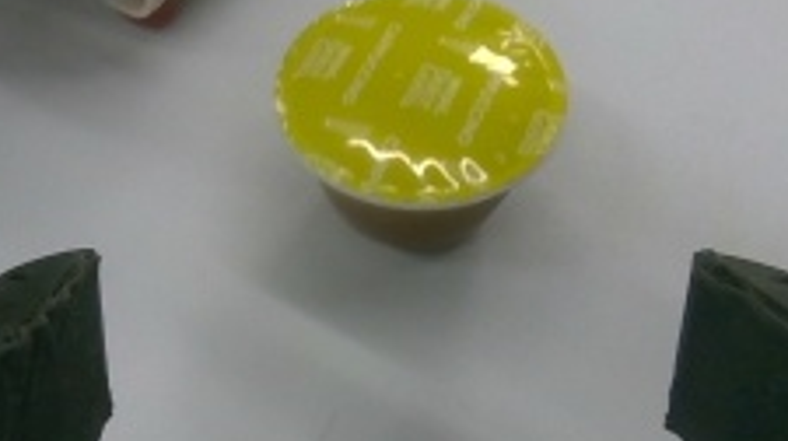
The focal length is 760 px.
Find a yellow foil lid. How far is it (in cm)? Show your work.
Location: (418, 78)
Edges: (278, 99), (565, 99)
Apparent span = 565 − 278 = 287 px
Actual span ≈ 5.1 cm
Depth = focal length × actual span ÷ apparent span = 760 × 5.1 ÷ 287 = 13.5 cm
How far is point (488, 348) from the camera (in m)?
0.152
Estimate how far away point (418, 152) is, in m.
0.130
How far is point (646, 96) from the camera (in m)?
0.183
